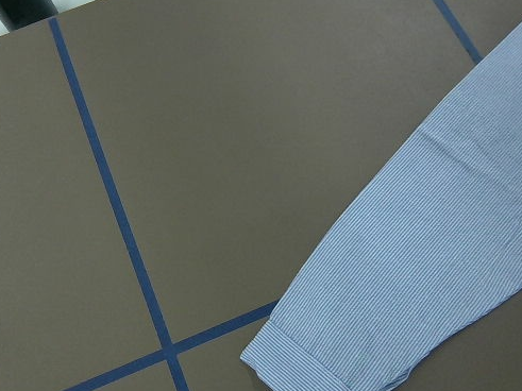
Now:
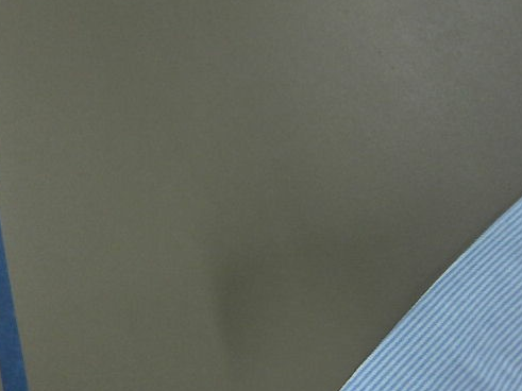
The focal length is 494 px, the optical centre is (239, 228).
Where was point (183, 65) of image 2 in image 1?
[204, 139]
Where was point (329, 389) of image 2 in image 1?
[290, 274]
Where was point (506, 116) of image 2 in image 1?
[362, 138]
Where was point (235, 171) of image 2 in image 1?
[235, 184]
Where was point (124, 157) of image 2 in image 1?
[183, 186]
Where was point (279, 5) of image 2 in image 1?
[245, 102]
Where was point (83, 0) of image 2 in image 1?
[152, 115]
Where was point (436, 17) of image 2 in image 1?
[323, 95]
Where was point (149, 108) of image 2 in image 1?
[191, 162]
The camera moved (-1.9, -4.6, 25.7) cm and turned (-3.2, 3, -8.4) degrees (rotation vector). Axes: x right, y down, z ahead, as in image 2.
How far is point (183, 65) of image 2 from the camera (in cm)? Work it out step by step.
Same point in image 1: (204, 139)
Lens distortion: small
Without the rotation = (204, 139) rotated by (3.2, -3, 8.4) degrees = (193, 104)
Shift in y = 104 − 65 = 39 px
Pixels from centre = 104 − 228 = -124 px
Depth = (focal length × move down − pixels from centre × move ahead) ÷ shift = (494 × (-4.6) − (-124) × 25.7) ÷ 39 = (-2272.4 − (-3186.8)) ÷ 39 = 914.4 ÷ 39 = 23.4 cm
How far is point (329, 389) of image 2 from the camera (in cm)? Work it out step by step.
Same point in image 1: (290, 274)
Lens distortion: small
Without the rotation = (290, 274) rotated by (3.2, -3, 8.4) degrees = (259, 251)
Shift in y = 251 − 389 = -138 px
Pixels from centre = 251 − 228 = 23 px
Depth = (focal length × move down − pixels from centre × move ahead) ÷ shift = (494 × (-4.6) − 23 × 25.7) ÷ (-138) = (-2272.4 − 591.1) ÷ (-138) = -2863.5 ÷ (-138) = 20.8 cm
